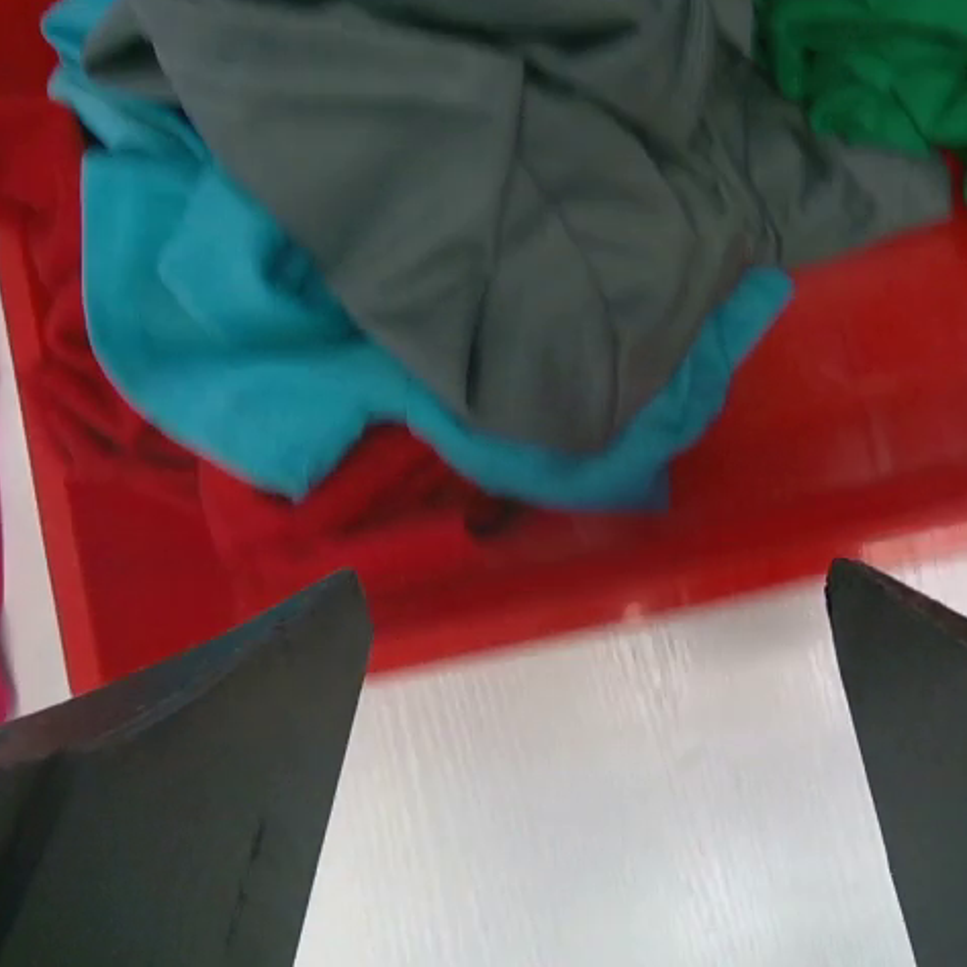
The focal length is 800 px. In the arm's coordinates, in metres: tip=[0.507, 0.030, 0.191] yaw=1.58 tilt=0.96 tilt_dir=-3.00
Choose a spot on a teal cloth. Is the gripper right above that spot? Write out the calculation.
Teal cloth: pixel (219, 332)
Where the gripper would land: (663, 554)
Offset right in the picture ≈ -0.117 m
Offset up in the picture ≈ 0.063 m
Picture right, in the arm's axes = (cos(yaw), sin(yaw)) = (cos(1.58), sin(1.58)) = (-0.009, 1.000)
Picture up, in the arm's axes = (-sin(yaw), cos(yaw)) = (-1.000, -0.009)
Move = offset right × picture right + offset up × picture up = -0.117 × (-0.009, 1.000) + 0.063 × (-1.000, -0.009) = (-0.062, -0.118) m
New position = tip + move = (0.507, 0.030) + (-0.062, -0.118) = (0.445, -0.088) m
Length of the move = √((-0.062)² + (-0.118)²) = 0.133 m
Lined up (within 0.02 m)? 0.133 ≥ 0.02, so no
